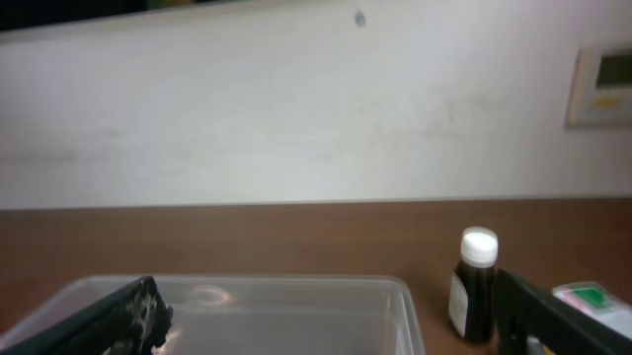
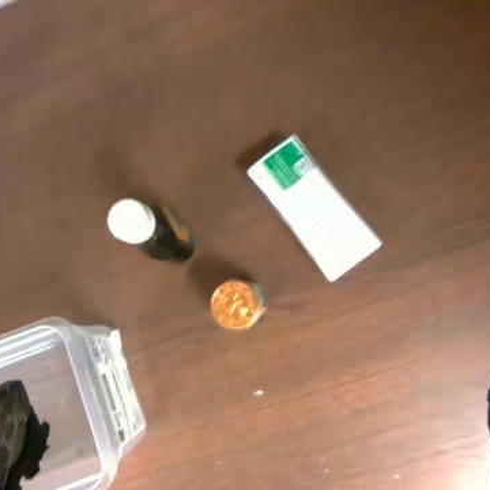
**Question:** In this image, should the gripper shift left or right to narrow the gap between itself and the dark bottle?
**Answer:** Left

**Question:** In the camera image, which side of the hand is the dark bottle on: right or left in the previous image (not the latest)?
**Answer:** Right

